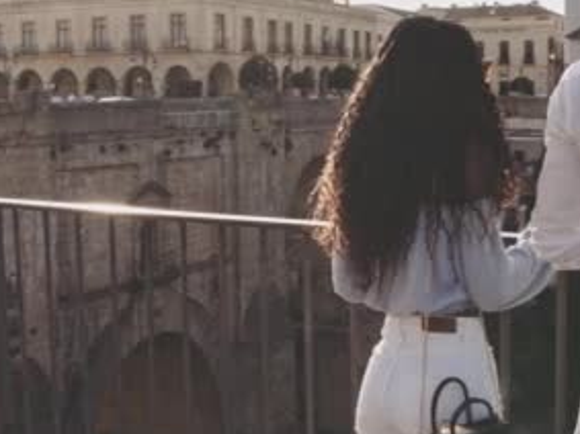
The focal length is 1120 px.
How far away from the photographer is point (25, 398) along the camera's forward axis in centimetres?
452

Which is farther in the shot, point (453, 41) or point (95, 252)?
point (95, 252)

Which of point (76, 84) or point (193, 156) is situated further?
point (76, 84)

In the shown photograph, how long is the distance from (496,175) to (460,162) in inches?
3.9

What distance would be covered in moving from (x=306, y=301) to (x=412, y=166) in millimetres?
1316

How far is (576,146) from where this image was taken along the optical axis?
7.29 ft

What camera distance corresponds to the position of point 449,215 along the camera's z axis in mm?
2497

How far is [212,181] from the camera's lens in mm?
26231

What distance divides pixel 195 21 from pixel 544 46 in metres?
29.9

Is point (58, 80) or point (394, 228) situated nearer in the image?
point (394, 228)

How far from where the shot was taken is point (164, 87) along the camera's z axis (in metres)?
58.6

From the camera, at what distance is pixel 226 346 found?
419cm

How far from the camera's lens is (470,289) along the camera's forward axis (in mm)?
2511

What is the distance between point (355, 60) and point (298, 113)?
1752 inches

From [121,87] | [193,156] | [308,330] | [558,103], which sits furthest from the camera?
[121,87]

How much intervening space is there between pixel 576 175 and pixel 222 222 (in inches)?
60.0

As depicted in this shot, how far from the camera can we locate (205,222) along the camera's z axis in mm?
3633

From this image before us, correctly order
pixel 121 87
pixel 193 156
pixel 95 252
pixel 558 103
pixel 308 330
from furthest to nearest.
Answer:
1. pixel 121 87
2. pixel 193 156
3. pixel 95 252
4. pixel 308 330
5. pixel 558 103

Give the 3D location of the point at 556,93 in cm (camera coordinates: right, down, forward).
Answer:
(54, -25, 224)

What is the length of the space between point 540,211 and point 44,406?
1675cm

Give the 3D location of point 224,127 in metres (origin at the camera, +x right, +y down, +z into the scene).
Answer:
(-1.54, -2.10, 26.56)

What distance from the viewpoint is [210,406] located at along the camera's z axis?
958 inches

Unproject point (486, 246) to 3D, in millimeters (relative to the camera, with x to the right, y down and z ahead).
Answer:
(440, 67, 2499)
